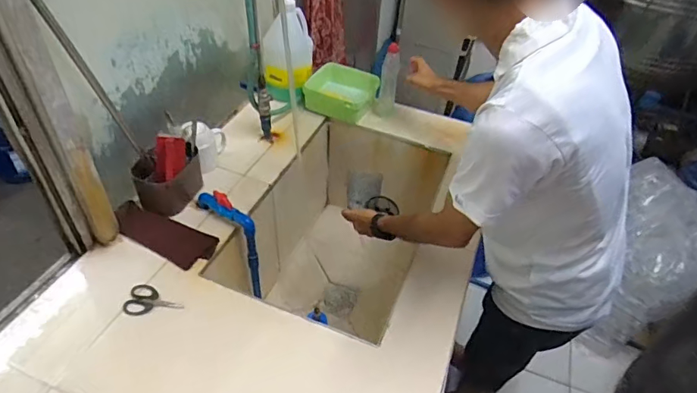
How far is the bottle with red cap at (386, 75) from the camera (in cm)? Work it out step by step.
Opposite edges: (396, 42), (381, 116)
Physical span ≈ 22.7 cm
Span in pixels = √((396 - 381)² + (116 - 42)²) = 76 px
Focal length ≈ 460 px
Depth = focal length · physical span / span in pixels = 460 · 22.7 / 76 = 137.4 cm
